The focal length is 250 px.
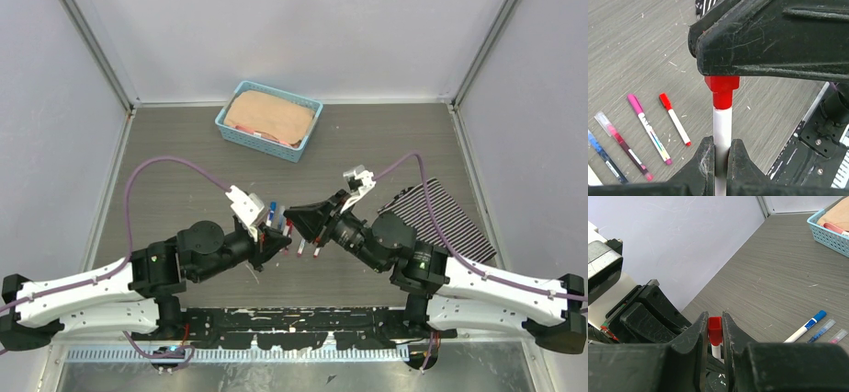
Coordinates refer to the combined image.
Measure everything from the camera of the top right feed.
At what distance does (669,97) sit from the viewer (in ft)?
1.476

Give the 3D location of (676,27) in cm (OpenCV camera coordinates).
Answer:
(-8.9, -15.0, 53.5)

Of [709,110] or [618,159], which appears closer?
[618,159]

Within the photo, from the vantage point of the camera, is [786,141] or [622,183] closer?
[622,183]

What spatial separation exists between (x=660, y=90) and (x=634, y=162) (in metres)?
0.138

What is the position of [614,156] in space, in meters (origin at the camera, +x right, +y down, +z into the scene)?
(-0.162, 0.092, 0.382)

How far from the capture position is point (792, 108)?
49.1cm

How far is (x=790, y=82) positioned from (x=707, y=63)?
0.458 meters

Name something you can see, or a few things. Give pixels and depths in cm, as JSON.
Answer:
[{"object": "upright pen", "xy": [720, 128], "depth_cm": 11.9}]

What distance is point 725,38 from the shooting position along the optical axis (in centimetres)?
8.8

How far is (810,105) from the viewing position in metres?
0.505

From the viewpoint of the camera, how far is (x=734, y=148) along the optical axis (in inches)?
4.79

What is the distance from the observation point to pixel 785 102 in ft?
1.624

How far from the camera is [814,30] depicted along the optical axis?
3.68 inches

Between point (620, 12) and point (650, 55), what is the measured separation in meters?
0.122

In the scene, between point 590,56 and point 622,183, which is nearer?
point 622,183

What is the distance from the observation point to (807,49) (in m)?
0.098

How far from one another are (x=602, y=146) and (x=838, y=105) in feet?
1.350
